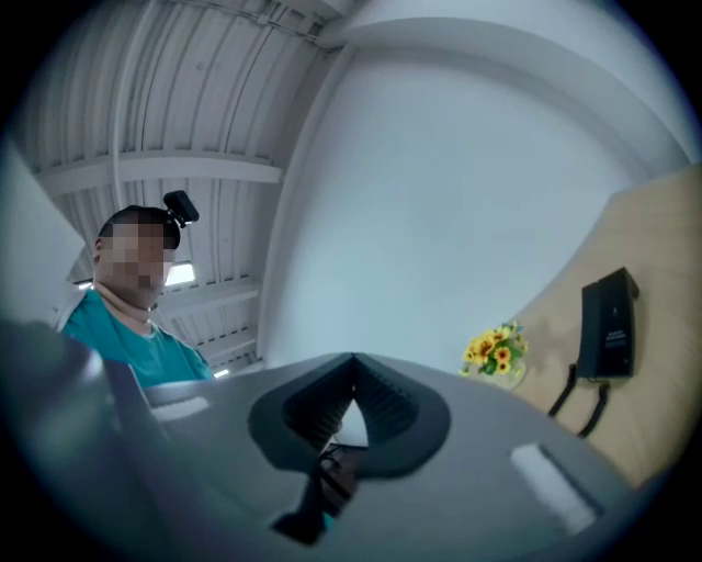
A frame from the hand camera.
> Tell me how far into the scene point (339,135) sits, measured from the camera. Give it in m. Answer in JSON.
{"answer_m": 0.895}
> Seen from the camera, which is farther off, point (441,269) or point (373,319)? Answer in JSON.
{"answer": "point (373,319)"}
> I need to know: is point (251,325) nearer the camera than point (500,256) is? Answer in JSON.
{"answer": false}
> So which is further, point (437,290) or point (388,304)? Answer in JSON.
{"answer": "point (388,304)"}
